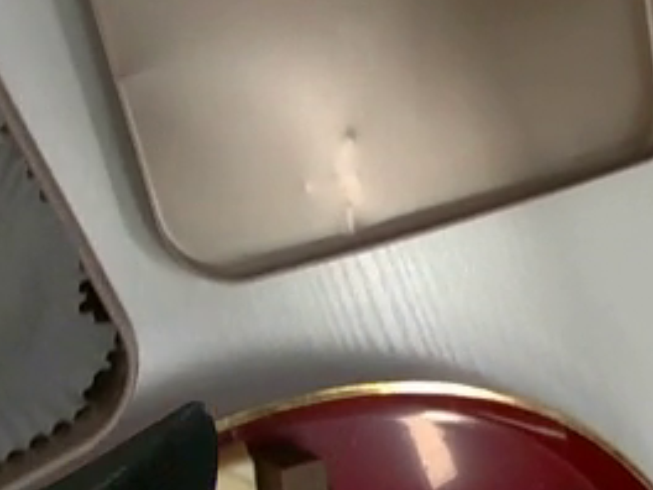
**Question:** Compared to the surface at (72, 322), how much farther from the lens is the surface at (560, 199)? Report lengths in cm. No need to be exact. Answer in JSON.
**Answer:** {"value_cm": 8}

**Question:** What's the depth to the surface at (179, 23)? Report lengths in cm. No need to be exact. Answer in JSON.
**Answer:** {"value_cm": 27}

**Question:** How far away from the viewer does the surface at (275, 451) sit? Report lengths in cm. No need to be exact. Answer in JSON.
**Answer:** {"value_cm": 28}

**Question:** How far off is the surface at (589, 102) from whoever took this picture? Report lengths in cm. No need to be exact. Answer in JSON.
**Answer:** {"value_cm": 32}

**Question:** I'd like the distance from the camera to the surface at (609, 186). Report lengths in cm. No need to be exact. Answer in JSON.
**Answer:** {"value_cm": 33}

